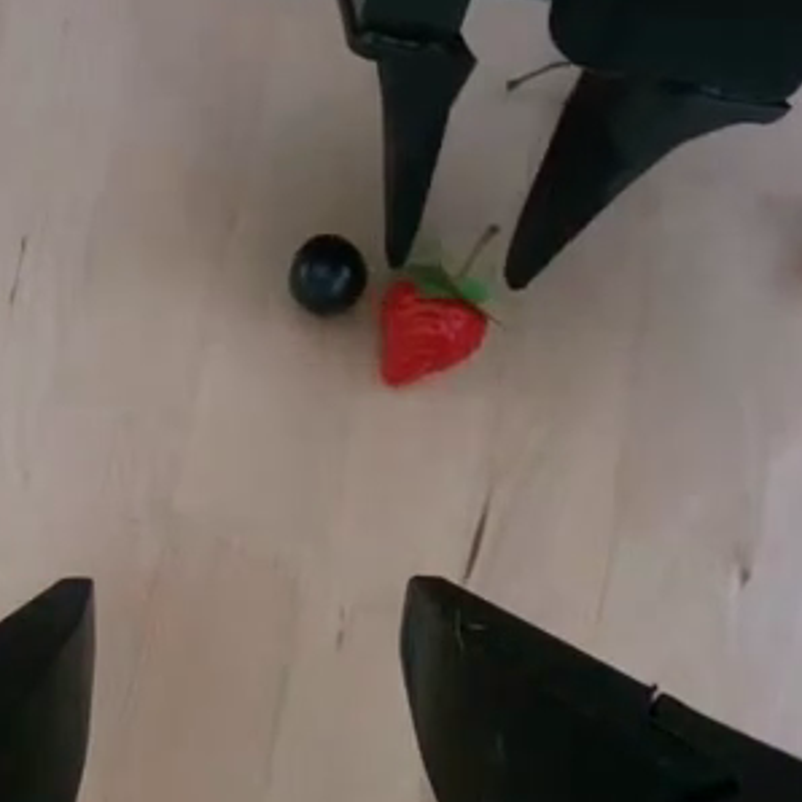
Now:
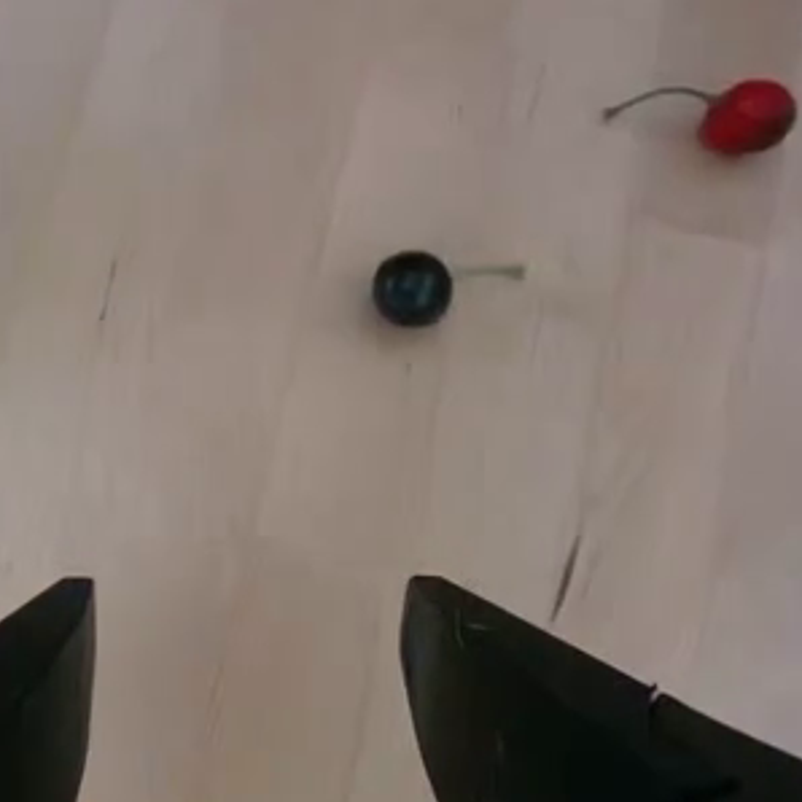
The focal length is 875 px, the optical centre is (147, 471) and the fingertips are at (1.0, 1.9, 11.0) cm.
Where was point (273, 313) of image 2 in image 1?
[184, 296]
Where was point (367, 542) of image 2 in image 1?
[286, 518]
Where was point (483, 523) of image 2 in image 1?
[396, 498]
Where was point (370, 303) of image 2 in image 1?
[286, 290]
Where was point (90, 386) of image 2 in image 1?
[3, 368]
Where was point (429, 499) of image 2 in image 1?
[344, 476]
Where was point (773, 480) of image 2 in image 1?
[668, 446]
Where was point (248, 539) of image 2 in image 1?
[168, 518]
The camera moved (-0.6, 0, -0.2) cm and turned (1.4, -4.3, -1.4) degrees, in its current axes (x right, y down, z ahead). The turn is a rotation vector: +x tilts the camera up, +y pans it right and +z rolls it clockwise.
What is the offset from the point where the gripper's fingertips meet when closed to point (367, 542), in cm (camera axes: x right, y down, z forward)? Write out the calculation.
Same point in image 1: (286, 518)
Lens distortion: small, but there's too little parallax to triangulate reliably
Depth by eye: about 27.9 cm
Right of the camera = (x - centre x) * depth / focal length = (367 - 147) * 27.9 / 875 = 7.0 cm
Down from the camera = (y - centre y) * depth / focal length = (542 - 471) * 27.9 / 875 = 2.3 cm
From the fingertips = (right, down, depth) - fingertips = (7.0, 2.3, 27.9) - (1.0, 1.9, 11.0) = (6.0, 0.4, 16.9) cm
Would the fingertips close on that exact spot? no
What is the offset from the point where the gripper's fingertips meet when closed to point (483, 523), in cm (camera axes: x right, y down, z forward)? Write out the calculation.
Same point in image 1: (396, 498)
Lens distortion: small, but there's too little parallax to triangulate reliably
Depth by eye: about 27.9 cm
Right of the camera = (x - centre x) * depth / focal length = (483 - 147) * 27.9 / 875 = 10.7 cm
Down from the camera = (y - centre y) * depth / focal length = (523 - 471) * 27.9 / 875 = 1.7 cm
From the fingertips = (right, down, depth) - fingertips = (10.7, 1.7, 27.9) - (1.0, 1.9, 11.0) = (9.7, -0.2, 16.9) cm
Would the fingertips close on that exact spot? no
